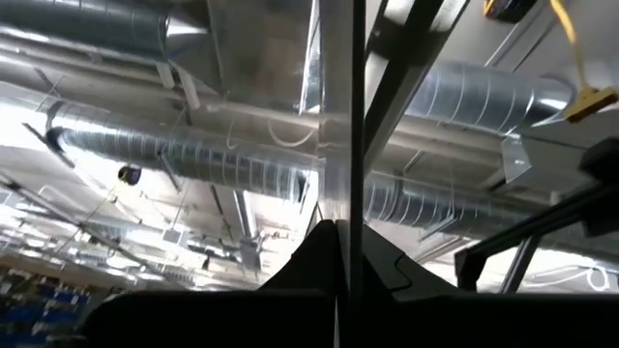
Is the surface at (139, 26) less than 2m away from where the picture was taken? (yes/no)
yes
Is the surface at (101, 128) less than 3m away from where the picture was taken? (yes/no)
yes
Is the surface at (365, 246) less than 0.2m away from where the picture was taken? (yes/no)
yes
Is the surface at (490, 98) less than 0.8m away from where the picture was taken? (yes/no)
no
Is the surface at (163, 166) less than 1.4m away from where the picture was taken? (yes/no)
no
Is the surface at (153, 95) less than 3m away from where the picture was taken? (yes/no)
yes
